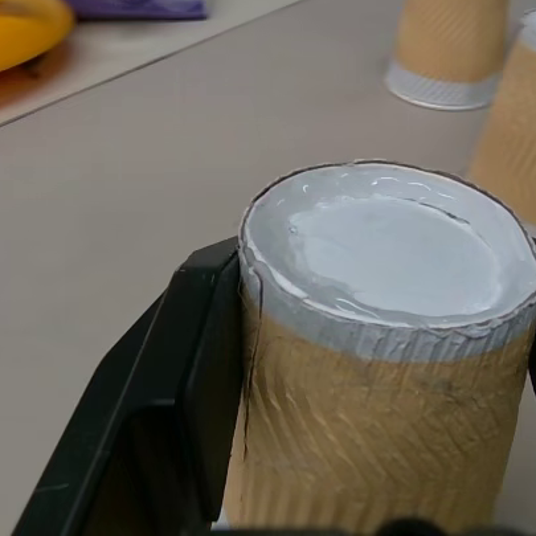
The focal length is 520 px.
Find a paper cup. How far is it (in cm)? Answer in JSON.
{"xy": [393, 281], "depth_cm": 8.1}
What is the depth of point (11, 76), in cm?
32.2
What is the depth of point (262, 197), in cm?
9.4
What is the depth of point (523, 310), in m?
0.076
